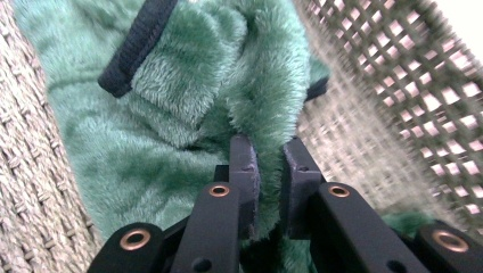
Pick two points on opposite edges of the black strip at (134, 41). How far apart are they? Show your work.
Actual span ≈ 1.2 cm
Opposite edges: (126, 36), (150, 50)
Span in pixels = √((150 − 126)² + (50 − 36)²) = 28 px
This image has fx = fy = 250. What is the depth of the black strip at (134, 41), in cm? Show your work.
Distance from the camera = focal length × actual span / span in pixels = 250 × 1.2 / 28 = 10.7 cm
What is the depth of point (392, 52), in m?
0.138
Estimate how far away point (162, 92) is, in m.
0.120
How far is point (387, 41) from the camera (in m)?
0.137
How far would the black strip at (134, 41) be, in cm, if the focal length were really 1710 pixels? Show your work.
Distance from the camera = focal length × actual span / span in pixels = 1710 × 1.2 / 28 = 73.3 cm
